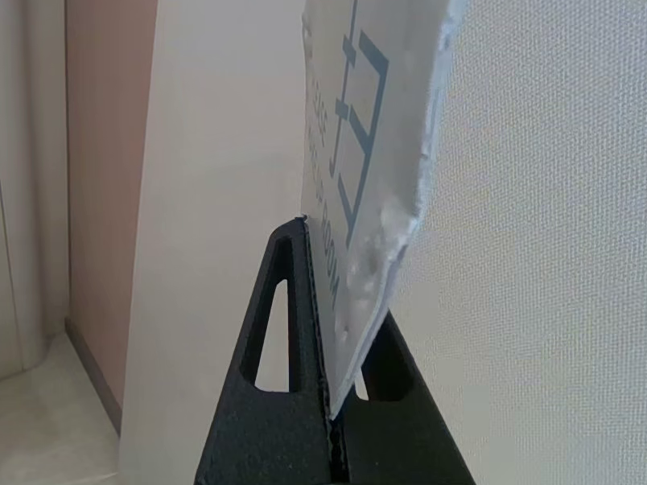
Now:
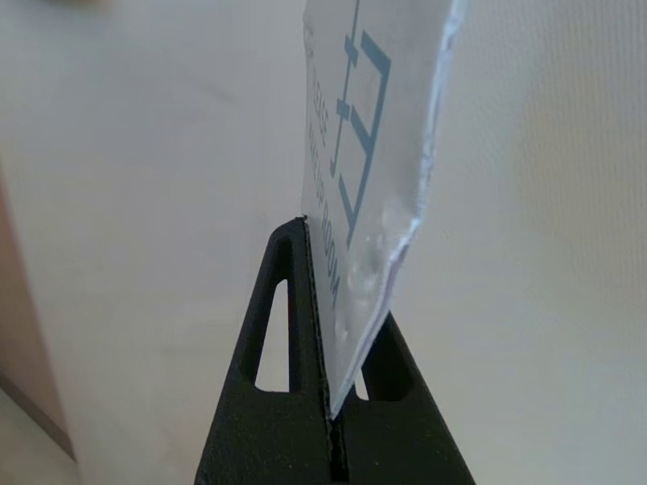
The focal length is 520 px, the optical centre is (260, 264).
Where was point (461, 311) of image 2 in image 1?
[619, 174]
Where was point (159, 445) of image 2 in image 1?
[211, 394]
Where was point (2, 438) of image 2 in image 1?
[60, 388]
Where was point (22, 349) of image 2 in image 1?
[106, 299]
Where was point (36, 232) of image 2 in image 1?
[164, 132]
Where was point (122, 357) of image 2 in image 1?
[205, 279]
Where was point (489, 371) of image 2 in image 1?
[638, 260]
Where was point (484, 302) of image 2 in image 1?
out of view
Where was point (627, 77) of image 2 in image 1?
out of view
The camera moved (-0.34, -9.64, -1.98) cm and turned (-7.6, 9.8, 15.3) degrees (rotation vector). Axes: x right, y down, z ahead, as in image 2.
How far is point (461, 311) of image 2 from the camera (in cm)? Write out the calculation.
In image 1: (619, 174)
Lens distortion: small
Without the rotation = (619, 174) rotated by (7.6, -9.8, -15.3) degrees = (471, 36)
Parallax in y = 36 − 311 = -275 px
Pixels from centre = 36 − 264 = -228 px
Depth = (focal length × move down − pixels from centre × move ahead) / parallax = (520 × (-9.64) − (-228) × (-1.98)) / (-275) = (-5012.8 − 451.44) / (-275) = -5464.24 / (-275) = 19.9 cm
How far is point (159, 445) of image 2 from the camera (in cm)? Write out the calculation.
In image 1: (211, 394)
Lens distortion: small
Without the rotation = (211, 394) rotated by (7.6, -9.8, -15.3) degrees = (150, 346)
Parallax in y = 346 − 445 = -99 px
Pixels from centre = 346 − 264 = 82 px
Depth = (focal length × move down − pixels from centre × move ahead) / parallax = (520 × (-9.64) − 82 × (-1.98)) / (-99) = (-5012.8 − (-162.36)) / (-99) = -4850.44 / (-99) = 49.0 cm
